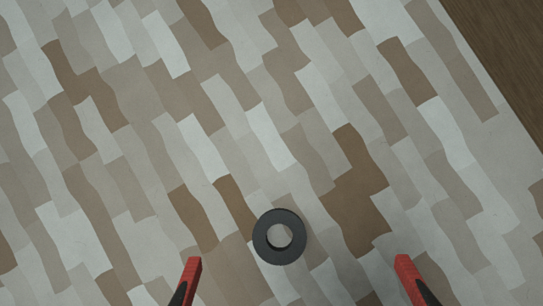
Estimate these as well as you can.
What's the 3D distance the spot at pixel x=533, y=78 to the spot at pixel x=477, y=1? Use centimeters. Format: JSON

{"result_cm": 33.5}

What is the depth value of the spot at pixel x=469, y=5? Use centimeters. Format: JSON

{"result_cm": 109.8}

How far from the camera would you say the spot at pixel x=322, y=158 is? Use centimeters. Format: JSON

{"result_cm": 38.2}

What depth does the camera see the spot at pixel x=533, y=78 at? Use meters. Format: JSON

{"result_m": 1.071}

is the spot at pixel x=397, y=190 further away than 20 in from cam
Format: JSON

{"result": false}

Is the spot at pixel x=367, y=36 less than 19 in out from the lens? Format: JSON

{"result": true}

